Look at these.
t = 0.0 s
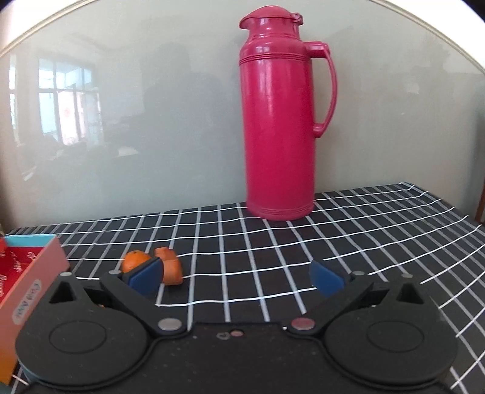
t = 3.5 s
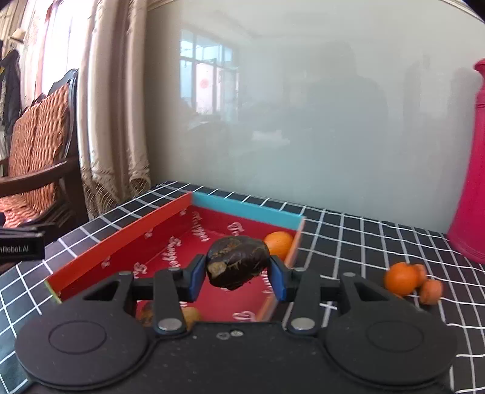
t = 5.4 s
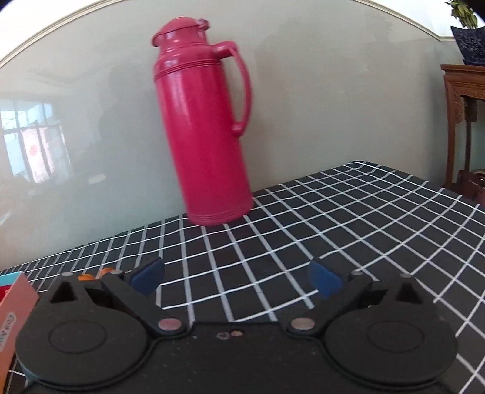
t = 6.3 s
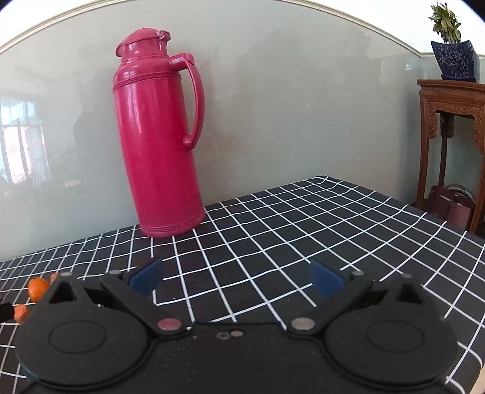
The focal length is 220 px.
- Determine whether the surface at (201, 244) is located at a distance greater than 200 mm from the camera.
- Yes
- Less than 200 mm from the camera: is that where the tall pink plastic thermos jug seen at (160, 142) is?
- No
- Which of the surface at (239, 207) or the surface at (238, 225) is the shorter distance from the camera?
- The surface at (238, 225)
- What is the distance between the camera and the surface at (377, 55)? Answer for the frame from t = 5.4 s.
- 497 mm
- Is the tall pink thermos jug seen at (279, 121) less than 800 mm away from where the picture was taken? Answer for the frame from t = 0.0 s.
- Yes
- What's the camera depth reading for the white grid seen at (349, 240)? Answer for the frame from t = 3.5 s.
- 328 mm
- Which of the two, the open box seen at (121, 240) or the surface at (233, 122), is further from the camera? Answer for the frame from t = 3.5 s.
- The surface at (233, 122)
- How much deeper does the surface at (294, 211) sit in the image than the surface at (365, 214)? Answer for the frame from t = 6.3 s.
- 63 mm
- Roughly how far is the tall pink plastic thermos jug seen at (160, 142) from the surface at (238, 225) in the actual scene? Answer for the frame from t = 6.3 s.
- 196 mm
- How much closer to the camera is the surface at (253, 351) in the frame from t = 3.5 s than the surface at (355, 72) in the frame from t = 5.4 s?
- 454 mm
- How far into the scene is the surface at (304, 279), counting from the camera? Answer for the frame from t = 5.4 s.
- 236 mm
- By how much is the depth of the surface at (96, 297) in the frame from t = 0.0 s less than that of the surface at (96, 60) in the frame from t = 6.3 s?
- 271 mm
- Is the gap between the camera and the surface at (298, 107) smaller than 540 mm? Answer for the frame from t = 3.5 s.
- Yes
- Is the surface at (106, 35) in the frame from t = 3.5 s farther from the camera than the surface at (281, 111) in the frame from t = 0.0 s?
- Yes
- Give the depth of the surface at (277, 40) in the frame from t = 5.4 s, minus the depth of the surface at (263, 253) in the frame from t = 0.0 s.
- 118 mm
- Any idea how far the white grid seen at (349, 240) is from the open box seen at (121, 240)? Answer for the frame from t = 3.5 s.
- 325 mm
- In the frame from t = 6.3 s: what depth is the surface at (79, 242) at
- 396 mm
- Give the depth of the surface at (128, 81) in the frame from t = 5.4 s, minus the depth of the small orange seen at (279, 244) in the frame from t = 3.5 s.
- 123 mm
